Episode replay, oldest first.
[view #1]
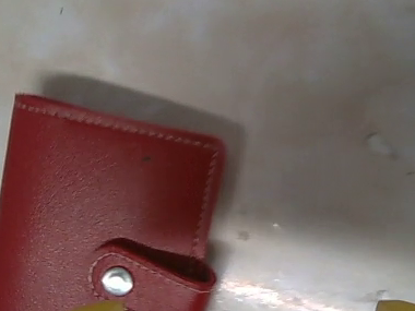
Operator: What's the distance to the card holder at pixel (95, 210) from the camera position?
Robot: Looks like 0.145 m.
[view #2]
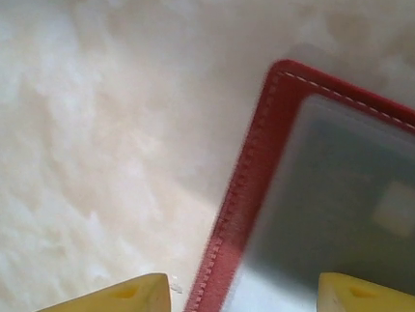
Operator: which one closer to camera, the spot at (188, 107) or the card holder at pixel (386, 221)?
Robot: The card holder at pixel (386, 221), it seems.
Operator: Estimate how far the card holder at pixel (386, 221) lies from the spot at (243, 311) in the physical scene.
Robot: Straight line: 0.055 m.
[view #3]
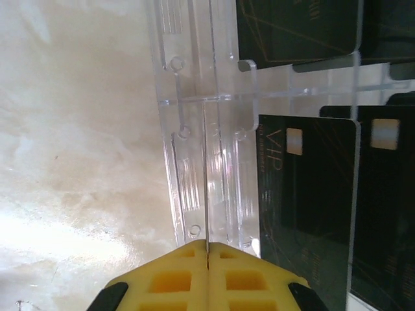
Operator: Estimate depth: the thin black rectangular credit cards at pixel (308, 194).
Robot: Around 0.106 m.
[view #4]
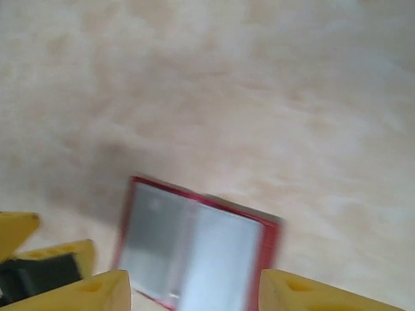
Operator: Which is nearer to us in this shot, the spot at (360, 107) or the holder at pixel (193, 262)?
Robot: The spot at (360, 107) sits closer.
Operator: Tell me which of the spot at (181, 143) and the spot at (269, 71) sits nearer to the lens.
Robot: The closer one is the spot at (269, 71).
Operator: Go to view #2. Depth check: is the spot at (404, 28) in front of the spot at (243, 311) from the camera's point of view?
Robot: Yes.
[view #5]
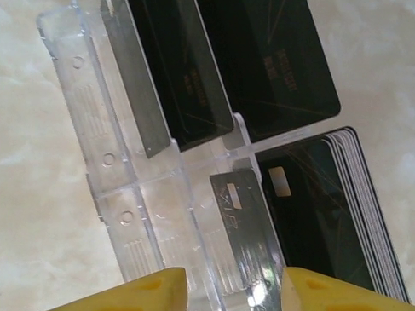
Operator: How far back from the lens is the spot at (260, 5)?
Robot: 0.116 m or so.
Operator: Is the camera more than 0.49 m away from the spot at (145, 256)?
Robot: No.
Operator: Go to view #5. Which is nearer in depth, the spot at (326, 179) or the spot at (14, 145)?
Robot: Pretty sure it's the spot at (326, 179).
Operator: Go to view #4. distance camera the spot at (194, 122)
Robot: Estimated at 0.302 m.
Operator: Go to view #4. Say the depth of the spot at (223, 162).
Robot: Roughly 0.281 m from the viewpoint.
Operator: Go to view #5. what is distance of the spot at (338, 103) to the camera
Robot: It's 0.102 m away.
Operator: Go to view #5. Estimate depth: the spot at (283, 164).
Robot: Maybe 0.116 m.
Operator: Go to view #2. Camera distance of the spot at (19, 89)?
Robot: Roughly 0.167 m from the viewpoint.
